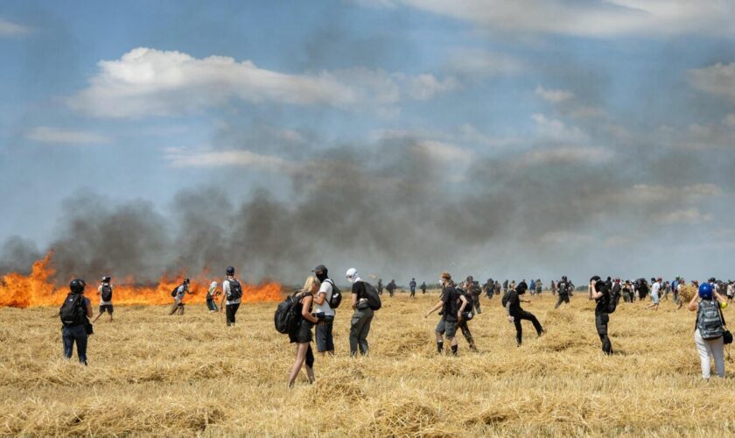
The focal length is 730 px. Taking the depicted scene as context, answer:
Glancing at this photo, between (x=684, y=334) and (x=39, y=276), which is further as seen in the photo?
(x=39, y=276)

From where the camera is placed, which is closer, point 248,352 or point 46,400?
point 46,400

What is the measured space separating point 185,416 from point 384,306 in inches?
1246

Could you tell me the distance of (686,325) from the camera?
23.9 meters

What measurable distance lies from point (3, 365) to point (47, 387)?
2007 millimetres

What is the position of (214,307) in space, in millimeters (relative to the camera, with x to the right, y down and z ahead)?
(-6864, 3953, 32875)

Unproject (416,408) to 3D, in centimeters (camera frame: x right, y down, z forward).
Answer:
(59, 230, 886)

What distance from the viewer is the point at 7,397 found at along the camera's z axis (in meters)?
11.6

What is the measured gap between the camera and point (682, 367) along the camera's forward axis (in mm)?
13984

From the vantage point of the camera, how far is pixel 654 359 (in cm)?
1466

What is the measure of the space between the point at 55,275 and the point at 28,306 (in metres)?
12.3

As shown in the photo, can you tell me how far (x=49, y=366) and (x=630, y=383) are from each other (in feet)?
34.0

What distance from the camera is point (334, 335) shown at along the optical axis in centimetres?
2138

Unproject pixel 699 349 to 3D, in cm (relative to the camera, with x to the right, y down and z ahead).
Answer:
(588, 232, 1295)

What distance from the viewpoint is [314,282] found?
39.2ft

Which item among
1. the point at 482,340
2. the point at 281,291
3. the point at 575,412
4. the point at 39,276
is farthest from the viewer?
the point at 281,291

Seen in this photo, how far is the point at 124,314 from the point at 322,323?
21692mm

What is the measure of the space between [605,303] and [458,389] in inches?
227

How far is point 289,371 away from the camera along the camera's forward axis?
13656 mm

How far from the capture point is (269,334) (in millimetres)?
20938

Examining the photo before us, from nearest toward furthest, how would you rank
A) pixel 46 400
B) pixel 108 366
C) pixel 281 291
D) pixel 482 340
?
pixel 46 400, pixel 108 366, pixel 482 340, pixel 281 291

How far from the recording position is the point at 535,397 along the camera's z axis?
10.0 metres

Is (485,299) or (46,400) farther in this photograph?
(485,299)
